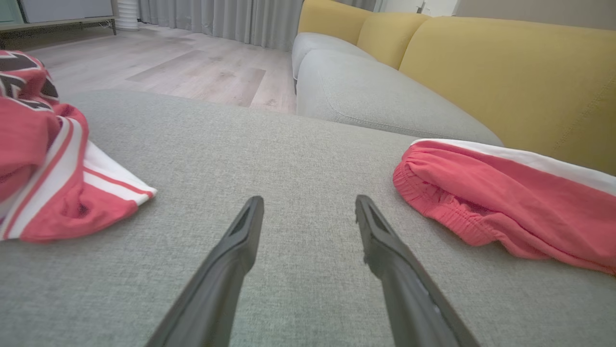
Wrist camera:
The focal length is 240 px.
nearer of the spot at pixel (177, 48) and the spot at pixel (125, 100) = The spot at pixel (125, 100).
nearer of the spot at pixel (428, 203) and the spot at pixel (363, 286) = The spot at pixel (363, 286).
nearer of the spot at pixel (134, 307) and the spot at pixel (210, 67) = The spot at pixel (134, 307).
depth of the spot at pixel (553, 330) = 15.0 centimetres.
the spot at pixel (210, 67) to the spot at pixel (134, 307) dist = 210.6 centimetres.
